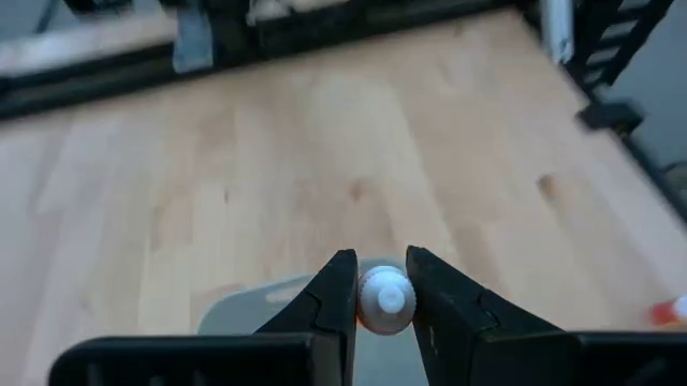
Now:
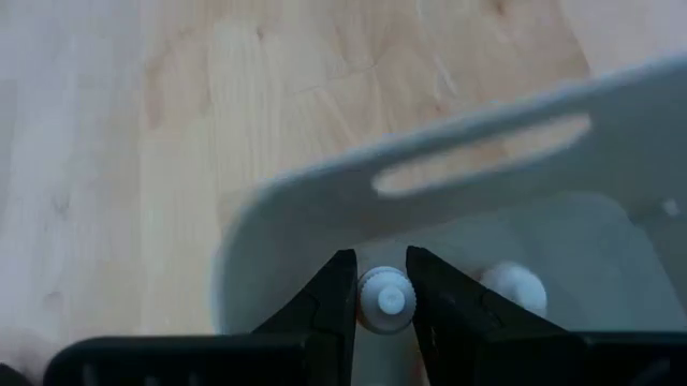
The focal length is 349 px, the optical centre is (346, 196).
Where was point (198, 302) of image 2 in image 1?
hidden
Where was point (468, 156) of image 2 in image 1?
hidden
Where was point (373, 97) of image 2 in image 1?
[288, 242]
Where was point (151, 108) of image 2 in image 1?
[154, 238]
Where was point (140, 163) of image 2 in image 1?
[143, 274]
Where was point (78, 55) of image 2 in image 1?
[106, 197]
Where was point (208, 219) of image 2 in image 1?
[185, 311]
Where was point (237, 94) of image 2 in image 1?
[210, 234]
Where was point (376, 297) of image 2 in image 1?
moved
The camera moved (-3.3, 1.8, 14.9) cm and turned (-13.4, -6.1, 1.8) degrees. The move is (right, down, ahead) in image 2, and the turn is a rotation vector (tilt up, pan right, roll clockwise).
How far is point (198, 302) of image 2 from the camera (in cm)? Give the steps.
In image 1: hidden, so can't triangulate
Depth by eye ≈ 16.7 cm
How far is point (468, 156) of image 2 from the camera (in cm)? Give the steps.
In image 1: hidden, so can't triangulate
Depth by eye ≈ 15.8 cm
